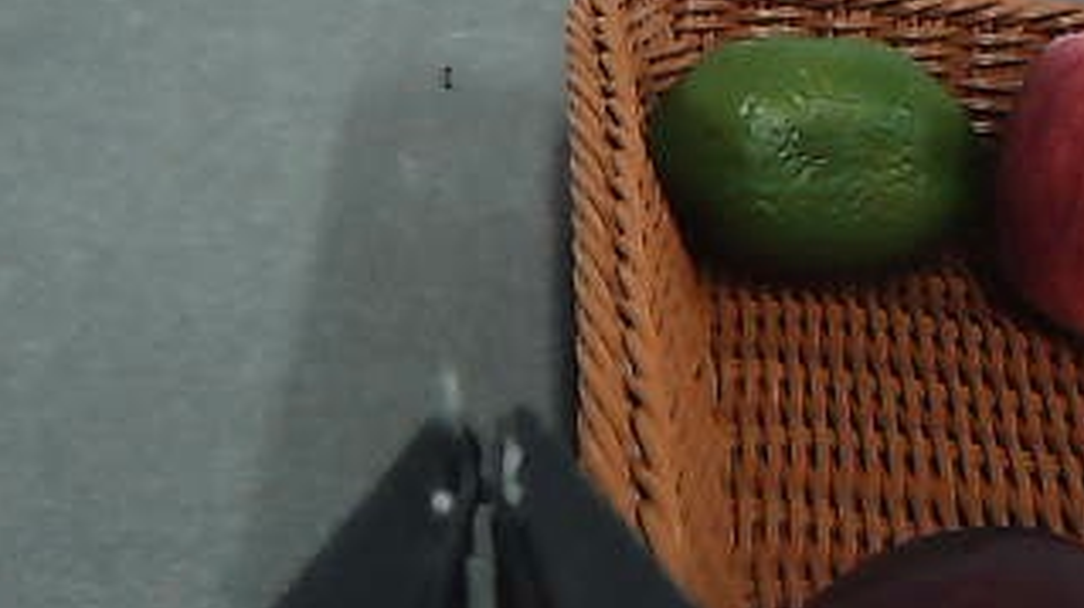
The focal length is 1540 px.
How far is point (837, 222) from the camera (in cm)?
35.5
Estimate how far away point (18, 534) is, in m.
0.293
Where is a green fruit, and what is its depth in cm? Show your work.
Position in the image: (810, 151)
Edge pixels: (813, 39), (813, 270)
Size in the image = 270 − 39 = 231 px
Real size ≈ 5.5 cm
Depth = focal length × real size / size in the image = 1540 × 5.5 / 231 = 36.7 cm
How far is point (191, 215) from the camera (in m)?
0.397
